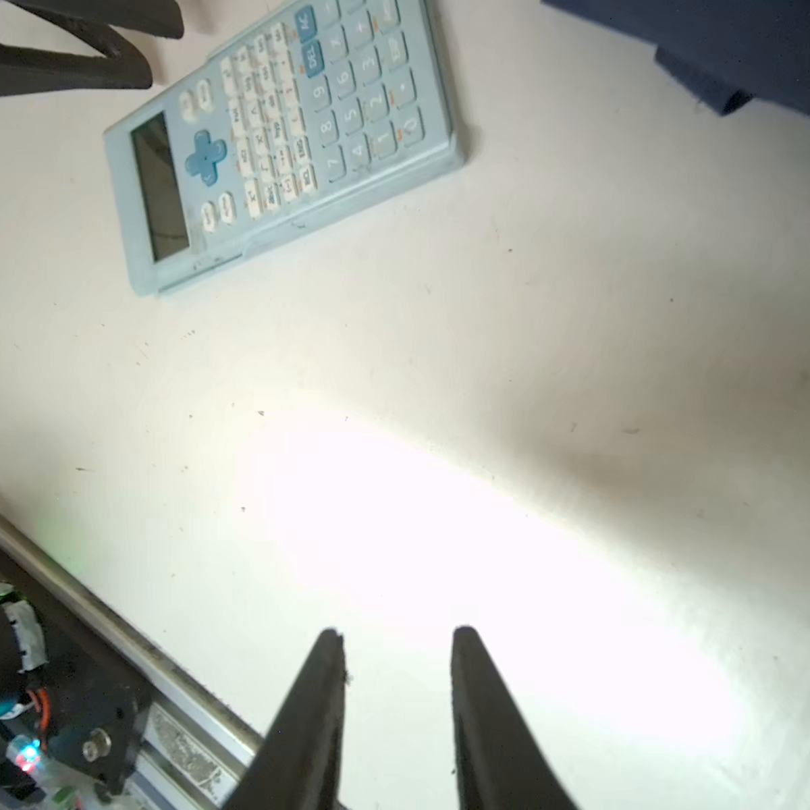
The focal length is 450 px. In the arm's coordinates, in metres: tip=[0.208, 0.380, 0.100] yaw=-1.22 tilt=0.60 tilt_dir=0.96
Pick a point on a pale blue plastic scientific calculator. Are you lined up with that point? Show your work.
Pale blue plastic scientific calculator: pixel (304, 127)
Going straight down, the gripper lands at: (466, 541)
Error right in the image ≈ -0.057 m
Error up in the image ≈ 0.147 m
Image right, in the arm's axes = (cos(yaw), sin(yaw)) = (cos(-1.22), sin(-1.22)) = (0.344, -0.939)
Image up, in the arm's axes = (-sin(yaw), cos(yaw)) = (0.939, 0.344)
Move = error right × image right + error up × image up = -0.057 × (0.344, -0.939) + 0.147 × (0.939, 0.344) = (0.118, 0.104) m
Target = tip + move = (0.208, 0.380) + (0.118, 0.104) = (0.326, 0.484) m
Distance to move = √(0.118² + 0.104²) = 0.157 m
Lined up (within 0.02 m)? 0.157 ≥ 0.02, so no
